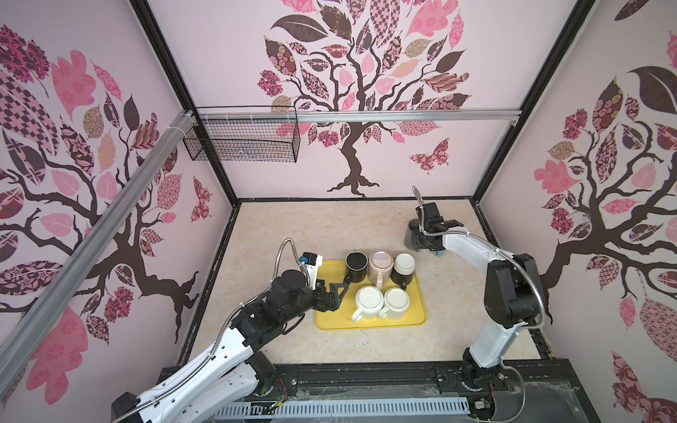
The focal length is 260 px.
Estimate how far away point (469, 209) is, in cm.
121.0
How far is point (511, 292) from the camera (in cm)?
49.4
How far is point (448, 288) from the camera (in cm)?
95.1
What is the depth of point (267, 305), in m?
0.561
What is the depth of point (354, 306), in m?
0.837
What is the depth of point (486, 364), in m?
0.628
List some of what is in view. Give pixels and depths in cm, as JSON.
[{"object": "cream white mug", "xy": [396, 299], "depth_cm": 83.9}, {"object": "white ribbed mug", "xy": [369, 301], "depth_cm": 82.2}, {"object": "black base frame", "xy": [443, 381], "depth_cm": 74.6}, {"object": "pink beige mug", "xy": [381, 265], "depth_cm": 85.4}, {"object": "black white mug", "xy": [402, 274], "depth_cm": 90.0}]
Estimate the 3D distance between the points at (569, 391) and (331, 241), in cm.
88.5
